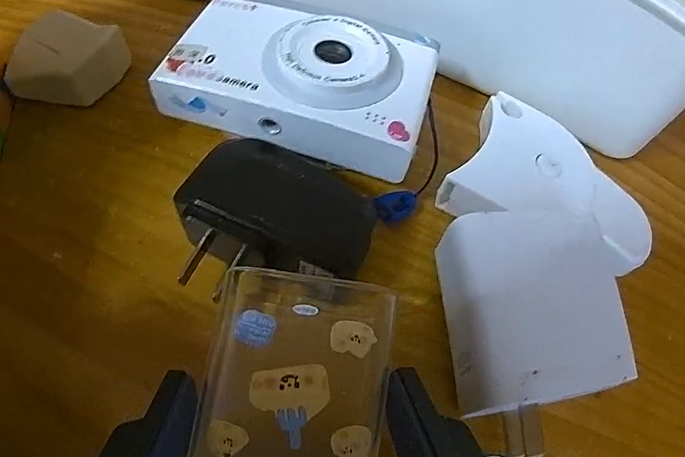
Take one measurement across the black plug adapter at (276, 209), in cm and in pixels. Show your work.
True size ≈ 6.0 cm
Edge pixels: (177, 212), (375, 208)
Size in the image = √((375 - 177)² + (212 - 208)²) = 198 px
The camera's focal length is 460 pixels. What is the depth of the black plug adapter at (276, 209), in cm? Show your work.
Depth = focal length · true size / size in the image = 460 · 6.0 / 198 = 13.9 cm
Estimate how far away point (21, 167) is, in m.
0.173
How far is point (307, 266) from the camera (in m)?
0.128
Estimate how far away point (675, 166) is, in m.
0.169
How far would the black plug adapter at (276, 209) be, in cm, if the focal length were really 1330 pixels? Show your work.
Depth = focal length · true size / size in the image = 1330 · 6.0 / 198 = 40.3 cm
